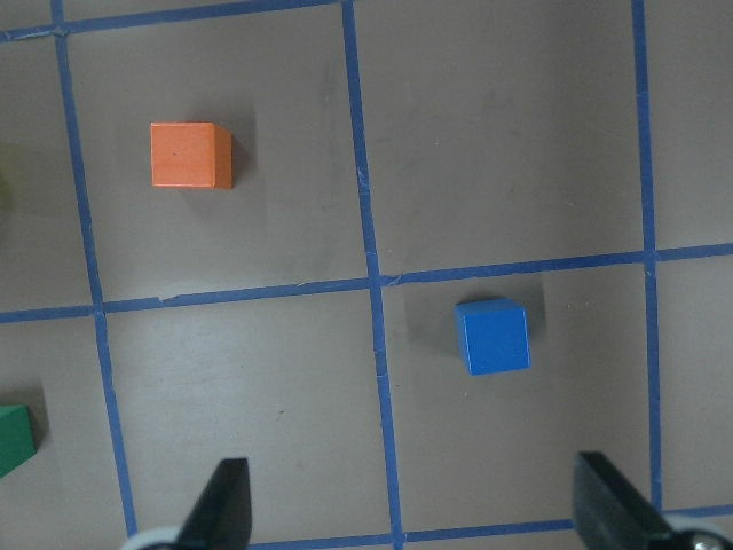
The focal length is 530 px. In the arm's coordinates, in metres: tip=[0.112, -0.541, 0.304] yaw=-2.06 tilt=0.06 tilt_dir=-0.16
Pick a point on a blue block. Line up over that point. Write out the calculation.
Blue block: at (491, 337)
Going straight down, the gripper lands at: (391, 322)
Offset right in the picture ~ 0.078 m
Offset up in the picture ~ -0.005 m
Picture right, in the arm's axes = (cos(yaw), sin(yaw)) = (cos(-2.06), sin(-2.06)) = (-0.470, -0.883)
Picture up, in the arm's axes = (-sin(yaw), cos(yaw)) = (0.883, -0.470)
Move = offset right * picture right + offset up * picture up = 0.078 * (-0.470, -0.883) + (-0.005) * (0.883, -0.470) = (-0.041, -0.067) m
Goal = tip + move = (0.112, -0.541) + (-0.041, -0.067) = (0.071, -0.608) m
Distance to move = sqrt((-0.041)**2 + (-0.067)**2) = 0.079 m
Lined up already (within 0.02 m)? 0.079 >= 0.02, so no
